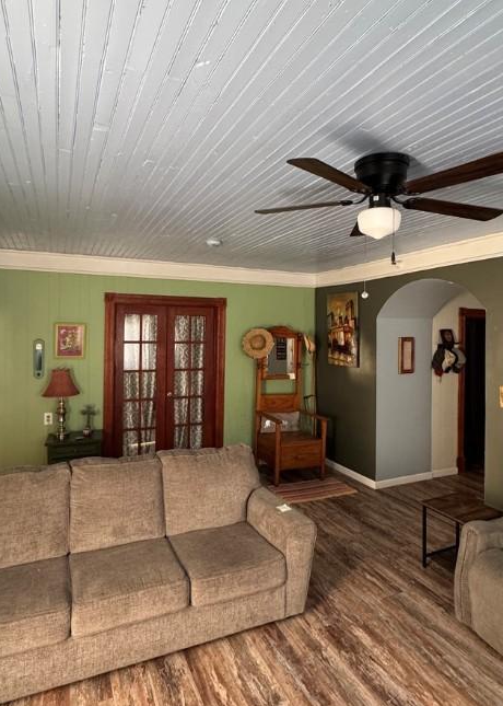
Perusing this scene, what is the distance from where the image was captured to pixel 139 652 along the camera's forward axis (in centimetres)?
213

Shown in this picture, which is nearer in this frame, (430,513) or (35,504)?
(35,504)

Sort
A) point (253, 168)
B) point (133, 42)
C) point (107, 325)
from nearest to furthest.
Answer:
point (133, 42) → point (253, 168) → point (107, 325)

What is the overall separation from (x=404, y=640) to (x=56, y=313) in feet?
14.0

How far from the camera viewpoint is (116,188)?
261cm

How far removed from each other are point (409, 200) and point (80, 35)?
1481 mm

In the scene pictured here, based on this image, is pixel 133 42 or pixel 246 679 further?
pixel 246 679

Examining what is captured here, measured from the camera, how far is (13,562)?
226 cm

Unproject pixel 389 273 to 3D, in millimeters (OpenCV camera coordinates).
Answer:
(1480, -858, 4601)

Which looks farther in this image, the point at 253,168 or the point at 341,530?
the point at 341,530

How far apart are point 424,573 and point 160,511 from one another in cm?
196

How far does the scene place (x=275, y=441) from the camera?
4959 millimetres

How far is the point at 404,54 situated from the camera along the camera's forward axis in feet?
4.56

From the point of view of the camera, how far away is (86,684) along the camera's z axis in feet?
6.65

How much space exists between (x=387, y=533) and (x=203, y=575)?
2.13m

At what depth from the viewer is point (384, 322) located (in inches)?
194

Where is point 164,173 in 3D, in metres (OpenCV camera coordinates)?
(-0.49, -1.00, 2.36)

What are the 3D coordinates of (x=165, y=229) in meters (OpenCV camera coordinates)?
(-0.71, -1.02, 3.51)

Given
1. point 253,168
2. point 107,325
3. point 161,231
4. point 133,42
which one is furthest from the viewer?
point 107,325

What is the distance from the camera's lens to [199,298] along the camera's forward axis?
527 cm

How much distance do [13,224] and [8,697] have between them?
123 inches

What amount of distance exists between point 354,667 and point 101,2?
293 centimetres

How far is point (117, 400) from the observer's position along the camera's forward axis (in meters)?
4.94
